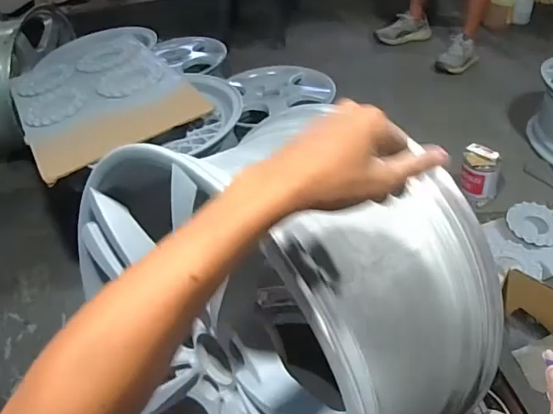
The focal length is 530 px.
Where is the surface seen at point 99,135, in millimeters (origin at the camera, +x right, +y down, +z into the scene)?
(-382, -159, 1077)

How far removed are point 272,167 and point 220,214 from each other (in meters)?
0.046

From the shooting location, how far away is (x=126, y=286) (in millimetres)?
295

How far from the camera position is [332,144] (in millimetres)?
351

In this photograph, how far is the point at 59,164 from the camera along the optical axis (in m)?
1.012

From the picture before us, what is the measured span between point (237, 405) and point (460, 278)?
1.021 ft

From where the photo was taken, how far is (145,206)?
57.7 centimetres

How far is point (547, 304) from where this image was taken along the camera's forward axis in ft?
3.180

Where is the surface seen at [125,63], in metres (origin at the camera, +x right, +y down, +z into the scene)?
(-0.422, -0.397, 1.366)

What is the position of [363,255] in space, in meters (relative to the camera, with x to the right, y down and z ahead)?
(0.085, 0.048, 0.508)

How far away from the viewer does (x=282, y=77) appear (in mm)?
1719

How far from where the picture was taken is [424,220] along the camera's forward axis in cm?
56.6

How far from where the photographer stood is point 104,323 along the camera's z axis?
10.73 inches

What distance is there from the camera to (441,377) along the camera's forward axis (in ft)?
1.825

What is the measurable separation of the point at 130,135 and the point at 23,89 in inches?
20.78
